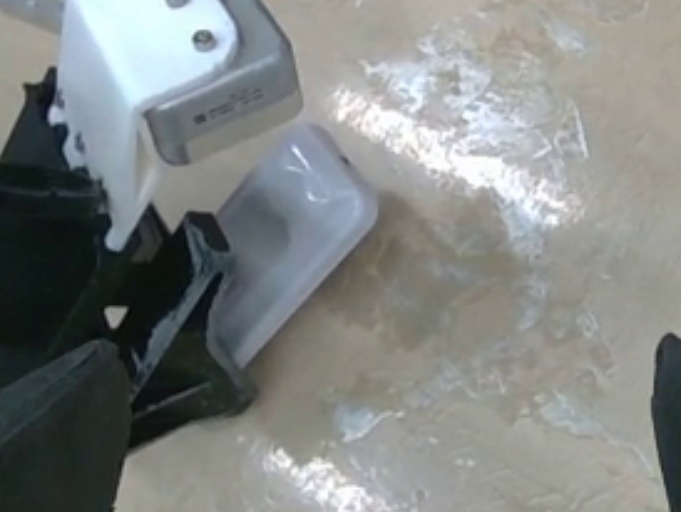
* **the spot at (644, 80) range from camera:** 36 cm
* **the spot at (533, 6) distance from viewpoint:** 38 cm
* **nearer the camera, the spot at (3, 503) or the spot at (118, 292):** the spot at (3, 503)
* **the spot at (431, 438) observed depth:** 37 cm
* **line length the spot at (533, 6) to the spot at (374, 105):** 8 cm
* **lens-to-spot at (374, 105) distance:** 40 cm
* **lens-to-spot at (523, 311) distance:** 36 cm
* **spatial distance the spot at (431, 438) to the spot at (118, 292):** 14 cm
